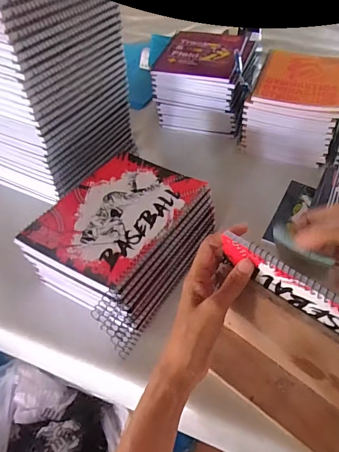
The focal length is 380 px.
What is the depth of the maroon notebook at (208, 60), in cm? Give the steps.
Endpoints: (151, 70), (253, 41)
Physical span ≈ 20.8 cm
Apparent span = √((253 − 151)² + (70 − 41)²) = 106 px
Distance = focal length × physical span ÷ apparent span = 380 × 20.8 ÷ 106 = 74.6 cm
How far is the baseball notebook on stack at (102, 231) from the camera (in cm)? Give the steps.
Endpoints: (15, 242), (209, 190)
Physical span ≈ 25.6 cm
Apparent span = √((209 − 15)² + (242 − 190)²) = 201 px
Distance = focal length × physical span ÷ apparent span = 380 × 25.6 ÷ 201 = 48.4 cm
